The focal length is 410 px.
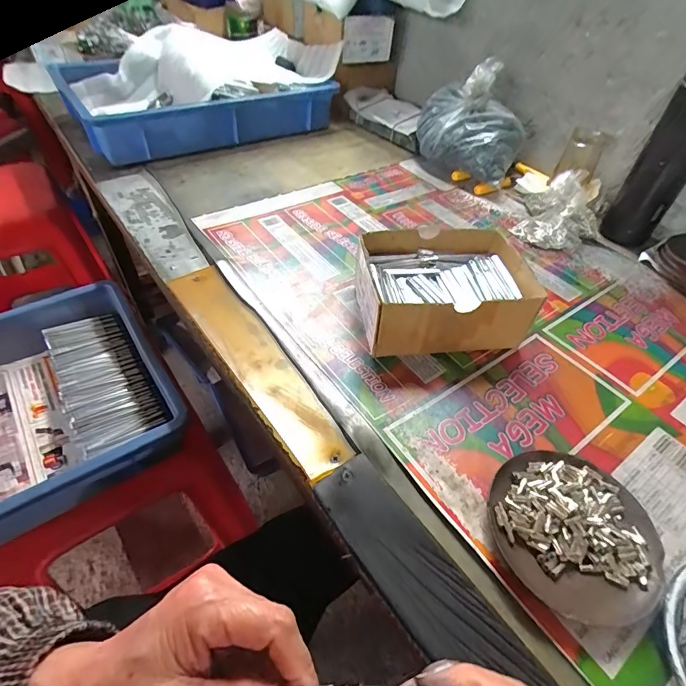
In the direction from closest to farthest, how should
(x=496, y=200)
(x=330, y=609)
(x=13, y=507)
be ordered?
1. (x=13, y=507)
2. (x=496, y=200)
3. (x=330, y=609)

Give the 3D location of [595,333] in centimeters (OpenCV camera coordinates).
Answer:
(27.9, -1.0, 45.0)

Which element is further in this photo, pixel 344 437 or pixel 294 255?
pixel 294 255

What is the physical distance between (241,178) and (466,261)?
1.249 ft

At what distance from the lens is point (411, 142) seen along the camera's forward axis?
73.8cm

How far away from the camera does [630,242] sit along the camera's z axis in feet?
1.866

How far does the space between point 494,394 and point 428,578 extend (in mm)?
180

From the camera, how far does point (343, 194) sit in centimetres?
62.7

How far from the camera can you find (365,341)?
0.417 m

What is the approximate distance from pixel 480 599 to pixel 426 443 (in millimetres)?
116

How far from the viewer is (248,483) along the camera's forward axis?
965 millimetres

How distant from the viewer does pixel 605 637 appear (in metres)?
0.255

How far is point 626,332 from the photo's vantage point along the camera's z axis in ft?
1.484

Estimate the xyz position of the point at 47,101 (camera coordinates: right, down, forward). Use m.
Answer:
(-0.617, -0.504, 0.865)

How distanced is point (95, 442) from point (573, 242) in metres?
0.651

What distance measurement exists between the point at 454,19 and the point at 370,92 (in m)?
0.197

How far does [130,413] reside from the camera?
0.493 meters

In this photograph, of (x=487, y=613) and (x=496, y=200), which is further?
(x=496, y=200)

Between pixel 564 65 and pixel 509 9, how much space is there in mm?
130

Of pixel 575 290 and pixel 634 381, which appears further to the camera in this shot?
pixel 575 290

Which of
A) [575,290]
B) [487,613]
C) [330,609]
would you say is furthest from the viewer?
[330,609]

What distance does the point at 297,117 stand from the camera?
28.42 inches

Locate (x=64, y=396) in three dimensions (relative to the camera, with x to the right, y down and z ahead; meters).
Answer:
(-0.330, 0.064, 0.487)
